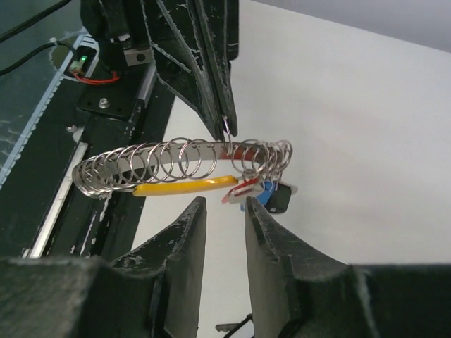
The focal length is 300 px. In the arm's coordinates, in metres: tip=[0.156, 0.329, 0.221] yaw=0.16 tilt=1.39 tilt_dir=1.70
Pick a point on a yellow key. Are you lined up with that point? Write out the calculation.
Yellow key: at (148, 188)
Where the gripper would land if lowered straight down: (196, 275)
Gap right in the image ≈ -0.040 m
Gap up in the image ≈ 0.012 m
Image right, in the arm's axes = (cos(yaw), sin(yaw)) = (cos(0.16), sin(0.16)) = (0.987, 0.159)
Image up, in the arm's axes = (-sin(yaw), cos(yaw)) = (-0.159, 0.987)
Move = gap right × image right + gap up × image up = -0.040 × (0.987, 0.159) + 0.012 × (-0.159, 0.987) = (-0.041, 0.005) m
Target = tip + move = (0.156, 0.329) + (-0.041, 0.005) = (0.115, 0.334) m
Distance to move = √((-0.041)² + 0.005²) = 0.041 m
Lined up (within 0.02 m)? 0.041 ≥ 0.02, so no
